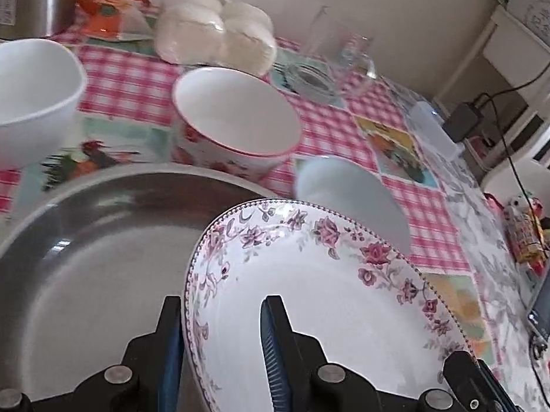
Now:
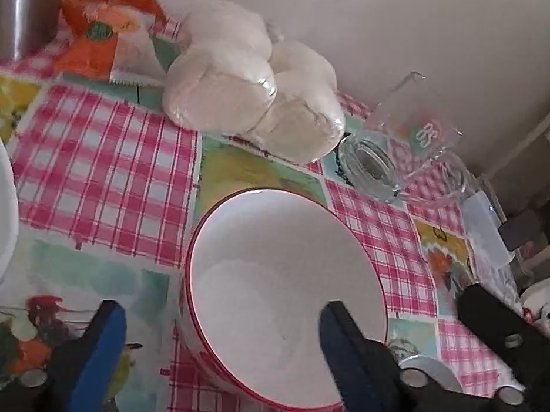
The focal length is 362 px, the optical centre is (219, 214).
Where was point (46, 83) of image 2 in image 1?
[76, 45]
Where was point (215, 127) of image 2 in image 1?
[189, 59]
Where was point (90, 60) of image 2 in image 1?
[104, 27]
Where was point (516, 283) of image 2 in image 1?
[474, 175]
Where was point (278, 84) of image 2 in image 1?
[225, 25]
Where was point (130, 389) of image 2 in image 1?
hidden
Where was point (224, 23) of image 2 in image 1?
out of view
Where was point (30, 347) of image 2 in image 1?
[85, 164]
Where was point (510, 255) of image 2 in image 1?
[458, 146]
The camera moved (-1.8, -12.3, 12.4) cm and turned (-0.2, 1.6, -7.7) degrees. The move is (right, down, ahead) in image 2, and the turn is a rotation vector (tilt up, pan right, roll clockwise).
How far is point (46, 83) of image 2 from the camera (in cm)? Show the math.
Same point in image 1: (76, 45)
Lens distortion: too large to triangulate
Depth ≈ 24.5 cm
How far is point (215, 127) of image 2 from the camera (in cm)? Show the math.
Same point in image 1: (189, 59)
Lens distortion: too large to triangulate
Depth ≈ 27.2 cm
